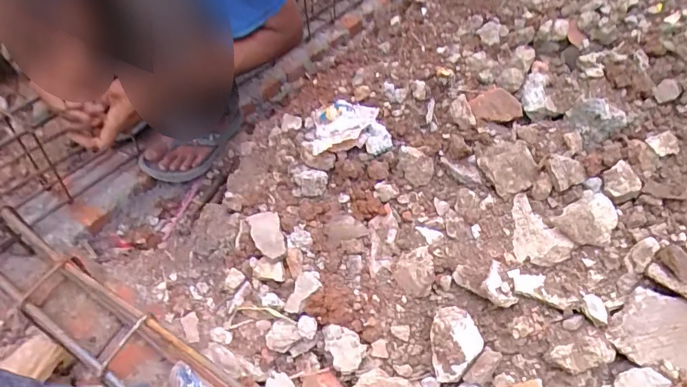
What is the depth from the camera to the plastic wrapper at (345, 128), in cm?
79.3
